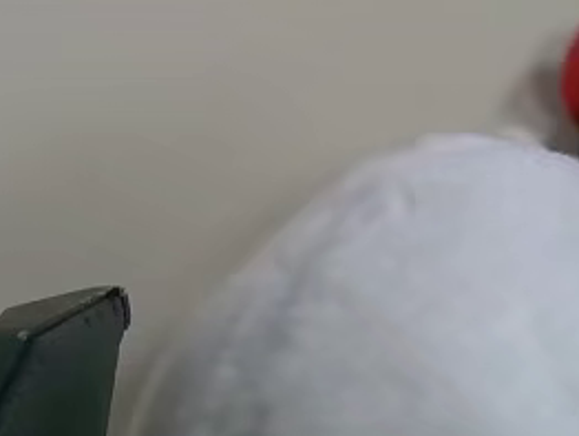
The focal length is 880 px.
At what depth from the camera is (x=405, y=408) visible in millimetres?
75

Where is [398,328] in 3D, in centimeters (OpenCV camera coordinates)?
(1.0, 1.0, 7.9)

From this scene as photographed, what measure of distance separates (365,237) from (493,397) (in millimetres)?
21

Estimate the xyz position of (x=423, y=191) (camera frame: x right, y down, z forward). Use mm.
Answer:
(14, -3, 92)

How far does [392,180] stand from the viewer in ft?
0.314

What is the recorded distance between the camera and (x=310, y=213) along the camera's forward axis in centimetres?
9.9

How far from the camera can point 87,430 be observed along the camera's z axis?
85mm

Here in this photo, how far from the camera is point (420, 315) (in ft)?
0.261

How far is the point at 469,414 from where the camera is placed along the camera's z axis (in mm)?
74

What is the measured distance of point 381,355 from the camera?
78 mm

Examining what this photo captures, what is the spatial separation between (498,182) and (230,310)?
0.031 m

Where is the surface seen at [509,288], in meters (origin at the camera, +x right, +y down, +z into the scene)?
(0.021, 0.007, 0.081)

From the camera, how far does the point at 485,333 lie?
7.8cm

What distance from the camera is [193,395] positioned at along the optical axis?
0.085 meters
